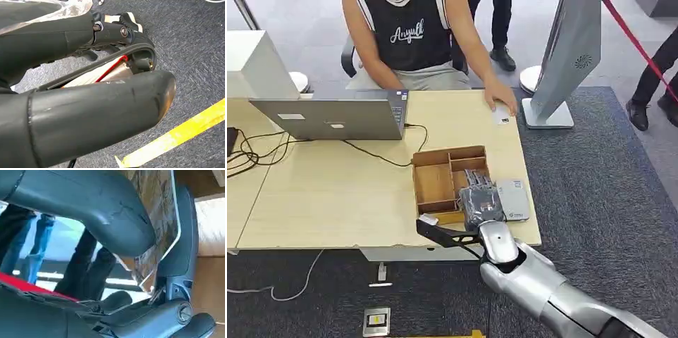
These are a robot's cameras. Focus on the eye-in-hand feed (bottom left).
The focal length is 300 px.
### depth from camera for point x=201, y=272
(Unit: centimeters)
23 centimeters.

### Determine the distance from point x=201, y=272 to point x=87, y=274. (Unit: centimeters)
181 centimeters.

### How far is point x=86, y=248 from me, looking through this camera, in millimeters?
2094 millimeters.

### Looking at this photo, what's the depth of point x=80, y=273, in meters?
2.02 meters.

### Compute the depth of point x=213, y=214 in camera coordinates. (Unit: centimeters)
20 centimeters.

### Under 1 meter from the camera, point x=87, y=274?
No.

